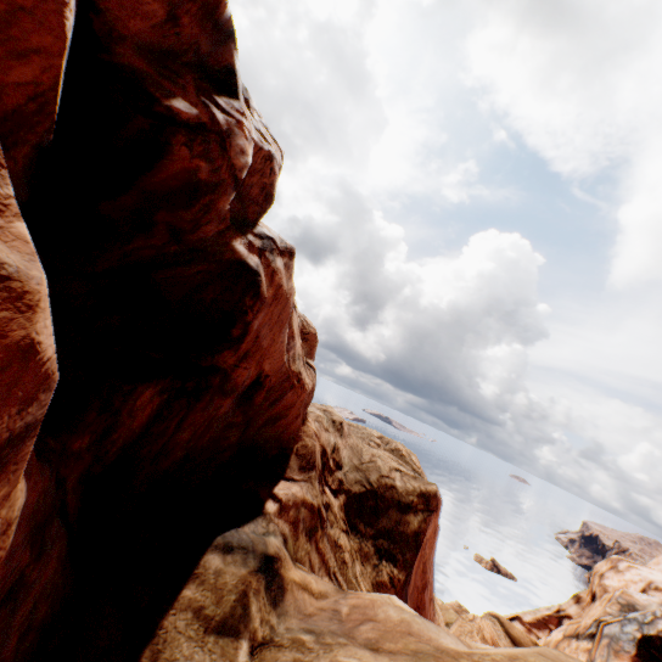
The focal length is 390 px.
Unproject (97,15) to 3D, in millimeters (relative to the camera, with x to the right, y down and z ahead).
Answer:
(-2971, -4058, 5126)

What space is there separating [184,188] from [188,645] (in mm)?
7022

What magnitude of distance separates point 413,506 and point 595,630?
68.0 feet

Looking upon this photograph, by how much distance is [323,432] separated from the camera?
50.7ft

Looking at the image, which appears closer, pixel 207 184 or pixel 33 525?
pixel 33 525

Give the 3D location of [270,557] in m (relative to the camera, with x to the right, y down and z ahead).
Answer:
(-1.20, 4.60, 8.06)

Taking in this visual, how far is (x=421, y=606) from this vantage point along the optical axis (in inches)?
547

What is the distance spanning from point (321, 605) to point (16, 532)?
19.6 feet

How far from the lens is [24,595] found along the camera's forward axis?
176 inches

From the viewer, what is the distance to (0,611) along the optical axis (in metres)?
4.02

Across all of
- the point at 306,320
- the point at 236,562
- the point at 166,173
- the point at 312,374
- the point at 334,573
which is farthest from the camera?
the point at 306,320

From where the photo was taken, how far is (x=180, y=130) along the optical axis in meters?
6.08

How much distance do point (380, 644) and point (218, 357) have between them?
19.5ft

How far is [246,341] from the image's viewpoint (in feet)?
28.2

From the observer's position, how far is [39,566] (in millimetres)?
4690

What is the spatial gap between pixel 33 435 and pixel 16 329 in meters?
1.17

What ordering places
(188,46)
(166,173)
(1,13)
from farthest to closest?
1. (188,46)
2. (166,173)
3. (1,13)

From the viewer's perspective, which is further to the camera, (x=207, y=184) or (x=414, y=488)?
(x=414, y=488)

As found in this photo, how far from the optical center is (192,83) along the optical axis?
6.74 meters

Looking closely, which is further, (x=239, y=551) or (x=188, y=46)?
(x=239, y=551)

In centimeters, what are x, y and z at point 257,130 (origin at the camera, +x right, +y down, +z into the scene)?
(-174, -482, 941)

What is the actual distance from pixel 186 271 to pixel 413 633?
772 centimetres

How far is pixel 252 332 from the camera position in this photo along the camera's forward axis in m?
8.66
